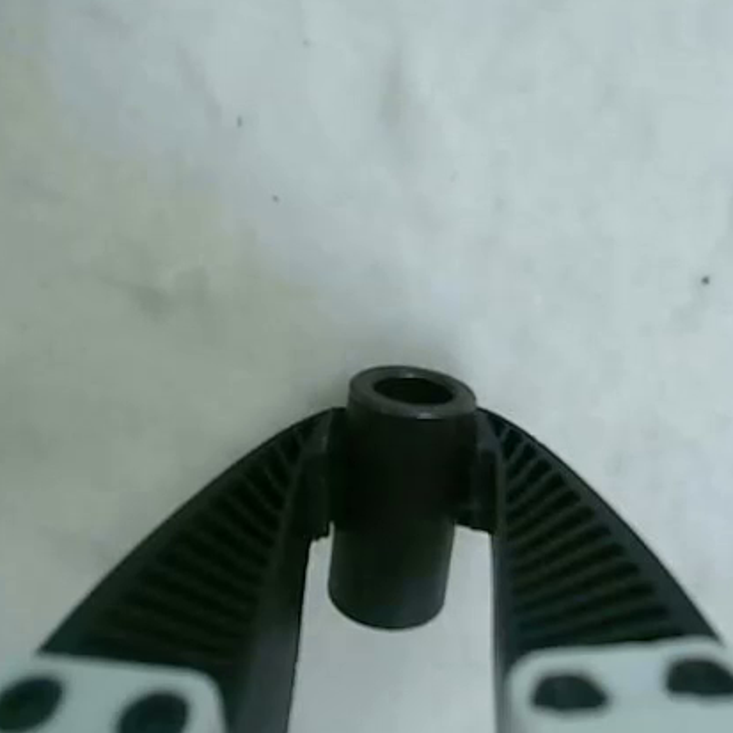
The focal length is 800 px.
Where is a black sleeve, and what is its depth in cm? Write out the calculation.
Location: (394, 508)
Edges: (404, 629), (422, 370)
Span in pixels = sqrt((422 - 404)**2 + (629 - 370)**2) = 260 px
Actual span ~ 3.9 cm
Distance from the camera = focal length * actual span / span in pixels = 800 * 3.9 / 260 = 12.0 cm
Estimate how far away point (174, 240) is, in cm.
11.9
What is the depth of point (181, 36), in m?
0.11
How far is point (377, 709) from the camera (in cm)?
14.3
